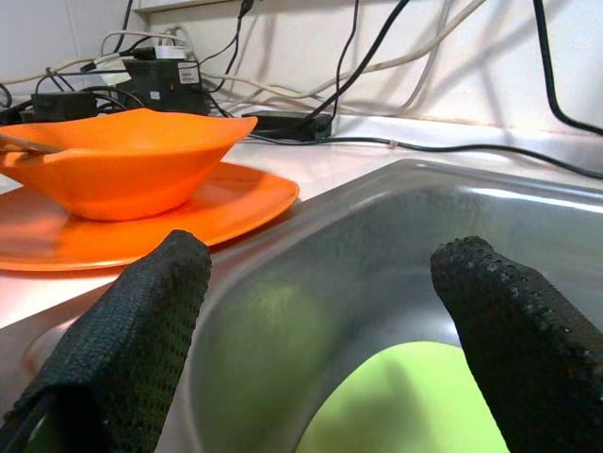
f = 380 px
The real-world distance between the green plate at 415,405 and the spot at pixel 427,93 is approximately 368 millimeters.
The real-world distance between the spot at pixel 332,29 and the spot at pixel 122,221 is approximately 424 millimeters.
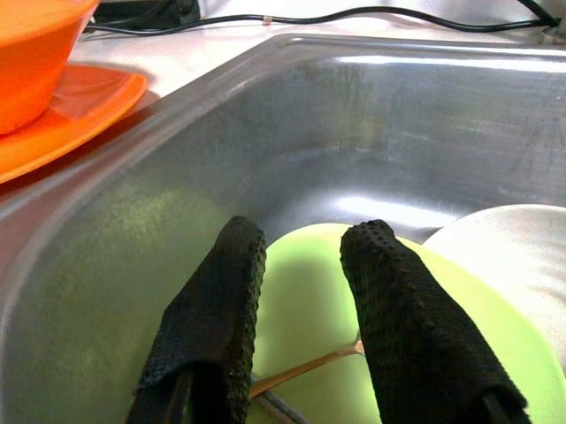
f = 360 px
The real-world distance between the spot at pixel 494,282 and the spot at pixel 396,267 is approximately 242 millimeters.
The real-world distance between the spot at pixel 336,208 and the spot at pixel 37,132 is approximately 261 millimeters.
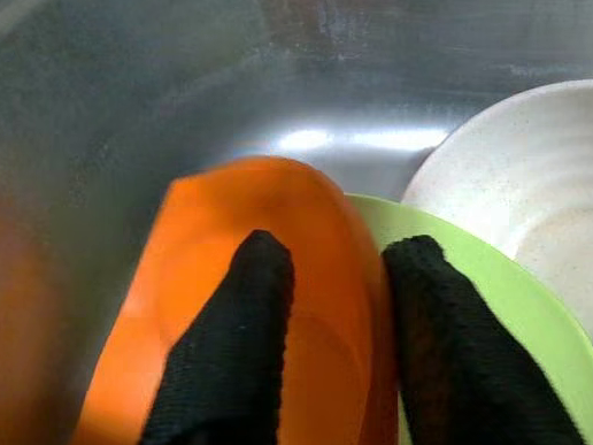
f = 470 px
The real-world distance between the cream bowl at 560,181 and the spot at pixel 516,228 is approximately 31 millimeters.
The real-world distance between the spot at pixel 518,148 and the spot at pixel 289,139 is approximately 156 millimeters.
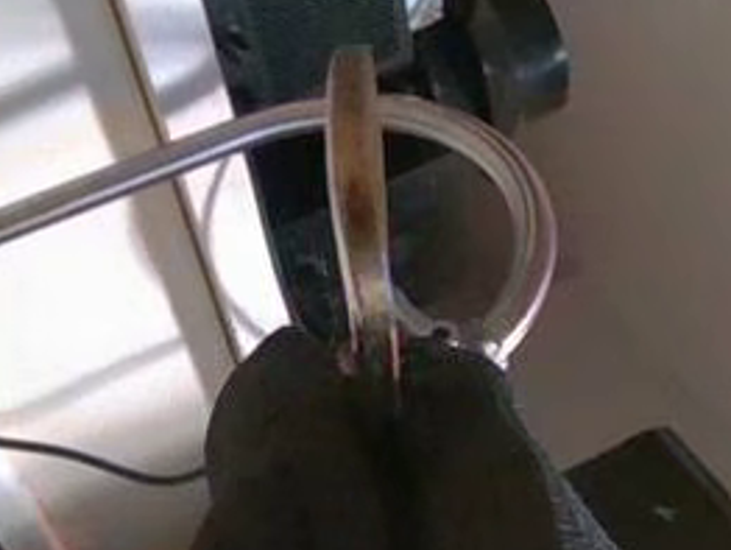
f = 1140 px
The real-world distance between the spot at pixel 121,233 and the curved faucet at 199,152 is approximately 123 millimeters.
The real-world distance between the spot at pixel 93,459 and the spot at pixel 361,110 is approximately 673 millimeters.
